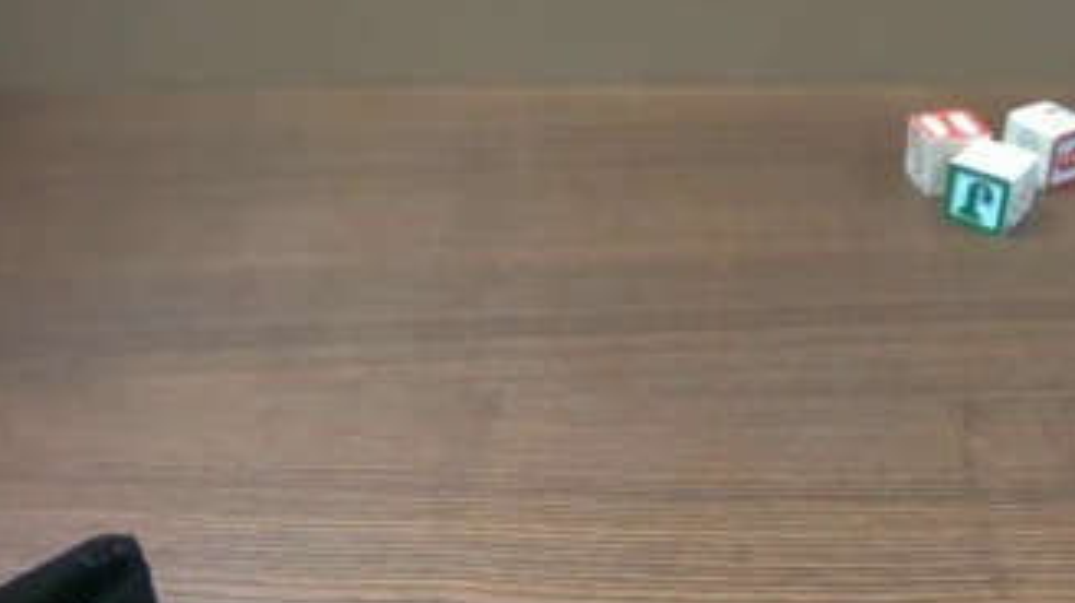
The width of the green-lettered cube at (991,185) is 3.8 cm.
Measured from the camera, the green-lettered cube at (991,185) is 45.9 cm away.
